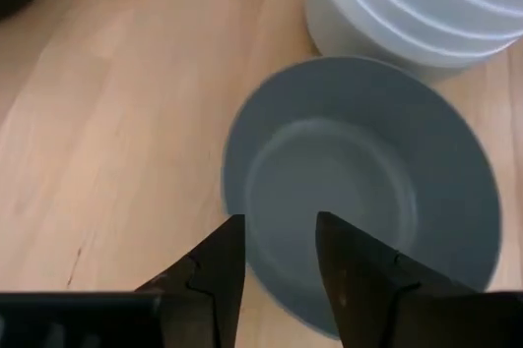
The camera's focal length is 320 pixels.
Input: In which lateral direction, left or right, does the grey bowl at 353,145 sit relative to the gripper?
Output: Right.
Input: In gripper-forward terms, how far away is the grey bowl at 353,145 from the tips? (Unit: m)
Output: ~0.136 m.
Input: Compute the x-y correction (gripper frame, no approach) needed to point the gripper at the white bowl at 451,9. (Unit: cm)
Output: 9.7 cm right, 8.0 cm up.
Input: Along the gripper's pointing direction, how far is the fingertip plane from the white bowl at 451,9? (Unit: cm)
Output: ~8.9 cm.
